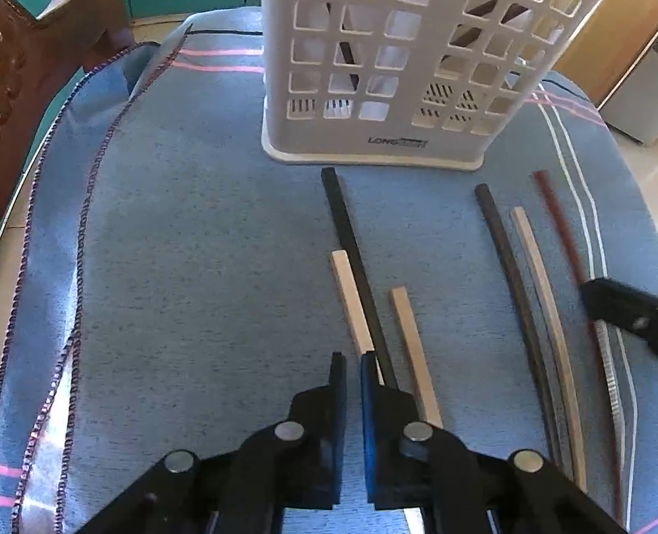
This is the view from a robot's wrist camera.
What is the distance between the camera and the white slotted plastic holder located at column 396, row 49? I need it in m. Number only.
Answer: 0.122
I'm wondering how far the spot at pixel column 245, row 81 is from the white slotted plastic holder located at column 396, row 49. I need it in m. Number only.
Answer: 0.115
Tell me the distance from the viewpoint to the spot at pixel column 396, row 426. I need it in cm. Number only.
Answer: 8.3
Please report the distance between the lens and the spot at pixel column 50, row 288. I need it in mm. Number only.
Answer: 128
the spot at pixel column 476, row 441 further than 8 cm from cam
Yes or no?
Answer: Yes
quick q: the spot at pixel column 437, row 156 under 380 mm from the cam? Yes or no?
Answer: Yes
